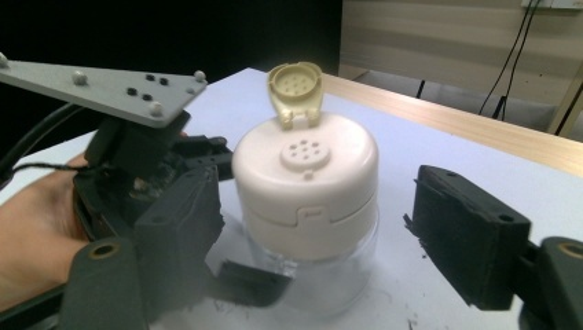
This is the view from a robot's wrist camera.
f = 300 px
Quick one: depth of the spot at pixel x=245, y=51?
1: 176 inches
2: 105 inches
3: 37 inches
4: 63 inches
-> 3
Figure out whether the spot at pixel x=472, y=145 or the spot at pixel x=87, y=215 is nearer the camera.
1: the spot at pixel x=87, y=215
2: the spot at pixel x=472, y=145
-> 1
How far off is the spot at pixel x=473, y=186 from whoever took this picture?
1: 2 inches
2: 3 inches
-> 2
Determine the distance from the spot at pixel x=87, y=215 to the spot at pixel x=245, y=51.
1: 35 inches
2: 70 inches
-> 1
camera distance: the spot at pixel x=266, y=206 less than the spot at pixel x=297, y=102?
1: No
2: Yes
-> 2
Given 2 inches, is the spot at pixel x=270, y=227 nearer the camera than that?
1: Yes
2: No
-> 2
